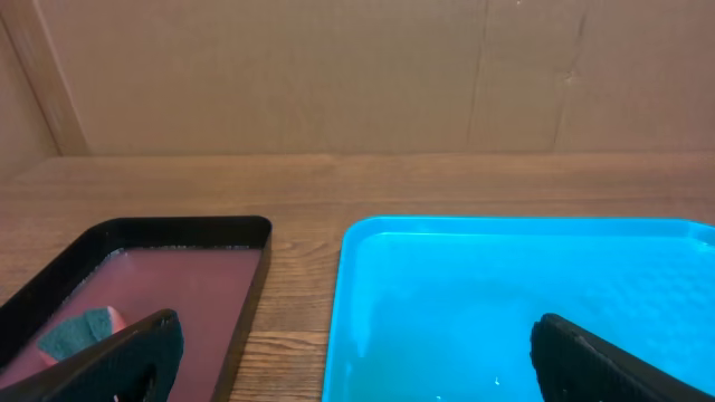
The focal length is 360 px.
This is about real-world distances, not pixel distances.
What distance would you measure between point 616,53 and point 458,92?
0.772ft

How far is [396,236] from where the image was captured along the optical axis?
40.5cm

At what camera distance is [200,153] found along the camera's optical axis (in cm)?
63.4

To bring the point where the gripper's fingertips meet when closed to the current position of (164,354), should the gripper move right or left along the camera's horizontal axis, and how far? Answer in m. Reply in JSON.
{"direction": "left", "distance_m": 0.046}

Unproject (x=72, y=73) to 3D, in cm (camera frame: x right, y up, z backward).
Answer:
(-45.7, 20.5, -57.3)

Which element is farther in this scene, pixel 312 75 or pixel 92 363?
pixel 312 75

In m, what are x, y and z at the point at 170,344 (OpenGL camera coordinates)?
(-0.046, -0.035, -0.089)

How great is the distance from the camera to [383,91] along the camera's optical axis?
1.881 feet

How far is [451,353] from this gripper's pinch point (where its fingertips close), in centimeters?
21.1

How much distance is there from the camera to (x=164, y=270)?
36.1cm

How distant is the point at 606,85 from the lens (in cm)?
56.0

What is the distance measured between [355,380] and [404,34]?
1.538 ft

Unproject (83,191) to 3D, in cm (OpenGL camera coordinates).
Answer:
(-40.2, 1.5, -52.6)

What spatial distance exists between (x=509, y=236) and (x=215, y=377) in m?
0.318

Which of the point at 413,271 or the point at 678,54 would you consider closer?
the point at 413,271

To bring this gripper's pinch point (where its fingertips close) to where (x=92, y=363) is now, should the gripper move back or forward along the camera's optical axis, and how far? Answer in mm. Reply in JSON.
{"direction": "back", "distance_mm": 31}

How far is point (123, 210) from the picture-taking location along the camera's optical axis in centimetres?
47.6

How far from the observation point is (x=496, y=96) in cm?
57.3

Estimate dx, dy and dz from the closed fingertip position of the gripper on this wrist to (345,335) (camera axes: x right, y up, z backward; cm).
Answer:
(-0.9, -7.4, -19.6)

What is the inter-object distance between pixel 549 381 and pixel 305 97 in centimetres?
55.2

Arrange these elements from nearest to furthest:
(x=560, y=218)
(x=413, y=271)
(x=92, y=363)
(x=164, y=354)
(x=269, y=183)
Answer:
(x=92, y=363)
(x=164, y=354)
(x=413, y=271)
(x=560, y=218)
(x=269, y=183)

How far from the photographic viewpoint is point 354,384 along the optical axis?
0.841 feet

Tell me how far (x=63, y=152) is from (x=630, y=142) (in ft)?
3.232

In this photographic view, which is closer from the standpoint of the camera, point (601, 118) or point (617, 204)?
point (617, 204)

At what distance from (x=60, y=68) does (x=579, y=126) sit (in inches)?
33.08

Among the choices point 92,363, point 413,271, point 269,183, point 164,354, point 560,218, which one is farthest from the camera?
point 269,183

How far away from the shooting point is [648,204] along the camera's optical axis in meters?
0.455
